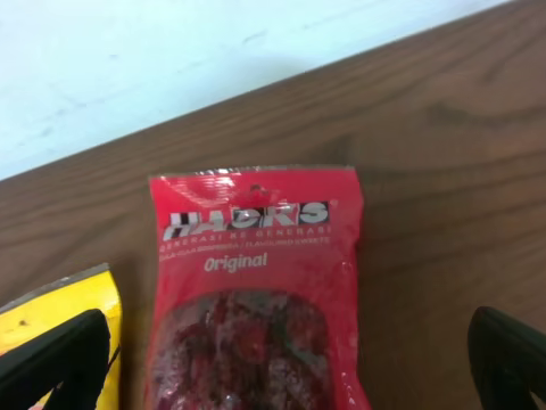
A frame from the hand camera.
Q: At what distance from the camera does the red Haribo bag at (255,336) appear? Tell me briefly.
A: The depth is 14.9 cm.
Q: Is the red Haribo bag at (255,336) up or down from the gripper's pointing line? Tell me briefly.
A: Move down.
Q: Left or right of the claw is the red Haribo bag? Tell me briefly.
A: The red Haribo bag? left.
